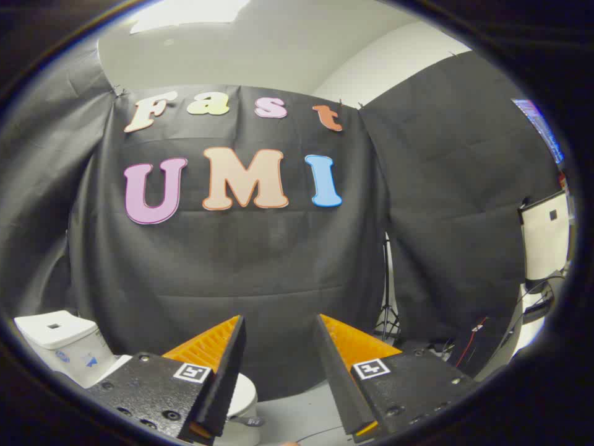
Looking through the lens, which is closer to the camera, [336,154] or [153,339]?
[153,339]

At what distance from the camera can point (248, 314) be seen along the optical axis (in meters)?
0.606

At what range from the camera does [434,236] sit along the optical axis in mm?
797

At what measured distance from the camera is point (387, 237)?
1087 millimetres

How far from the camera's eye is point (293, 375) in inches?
23.07

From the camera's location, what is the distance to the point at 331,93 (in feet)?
5.907

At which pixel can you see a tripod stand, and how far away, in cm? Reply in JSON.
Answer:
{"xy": [388, 310], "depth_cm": 108.5}

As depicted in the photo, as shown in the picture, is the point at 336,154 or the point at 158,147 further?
the point at 336,154

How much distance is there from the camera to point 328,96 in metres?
1.848

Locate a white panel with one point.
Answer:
(545,235)

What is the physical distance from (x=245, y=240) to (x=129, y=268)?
1.481 ft

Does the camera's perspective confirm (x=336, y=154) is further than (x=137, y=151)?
Yes

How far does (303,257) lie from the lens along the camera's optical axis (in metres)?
0.747

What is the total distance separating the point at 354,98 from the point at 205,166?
1657 mm

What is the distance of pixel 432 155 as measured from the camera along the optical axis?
802mm

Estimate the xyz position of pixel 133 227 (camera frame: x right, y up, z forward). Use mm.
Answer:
(-572, -12, 525)

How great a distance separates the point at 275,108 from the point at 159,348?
138.1 cm

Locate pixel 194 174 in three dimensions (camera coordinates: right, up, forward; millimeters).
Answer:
(-381, 210, 660)

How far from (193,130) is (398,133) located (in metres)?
1.117
